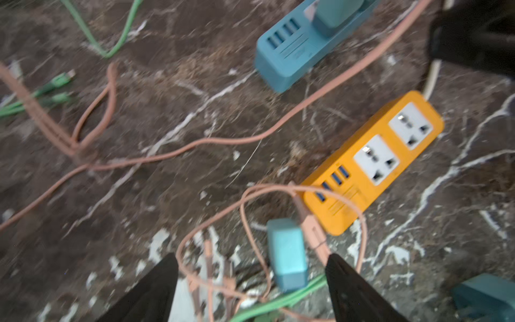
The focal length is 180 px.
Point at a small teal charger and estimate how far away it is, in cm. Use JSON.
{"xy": [287, 254], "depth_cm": 14.8}
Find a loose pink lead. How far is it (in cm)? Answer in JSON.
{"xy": [242, 212], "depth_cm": 18.5}
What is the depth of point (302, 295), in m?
0.149
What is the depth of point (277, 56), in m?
0.178
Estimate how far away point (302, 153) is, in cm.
20.0
